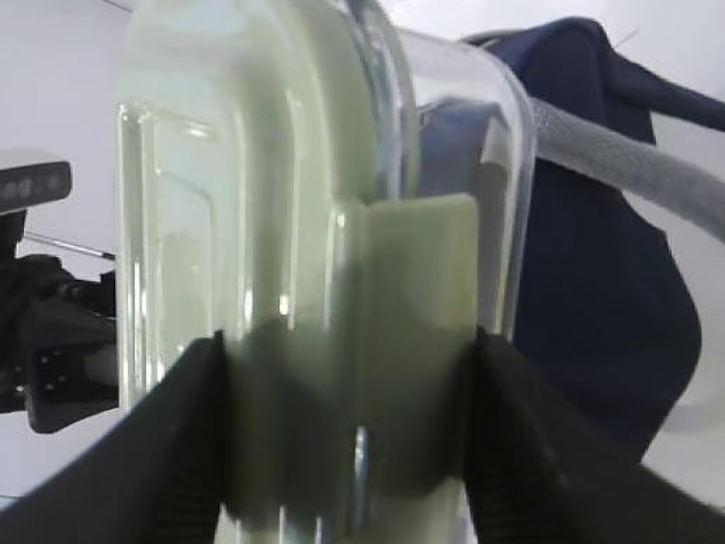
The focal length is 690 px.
At what distance from the camera does the lunch box @ (305, 246) appear? Tell me briefly.
Approximately 9.6 cm.
the depth at the surface at (184, 464)? Tell me briefly.
Roughly 8.6 cm from the viewpoint.
Identify whichever of the surface at (292, 170) and the surface at (625, 26) lies farther from the camera. Tell me briefly.
The surface at (625, 26) is farther.
For this image, is the camera closer to the surface at (439, 390) or not, when compared with the surface at (127, 478)?
No
What depth does the camera see the surface at (332, 378) at? Tell me briefly.
About 9.5 cm from the camera.
How distant is the lunch box @ (305, 246) from the surface at (280, 543)? Tell me briefly.
I'd say 4.6 cm.
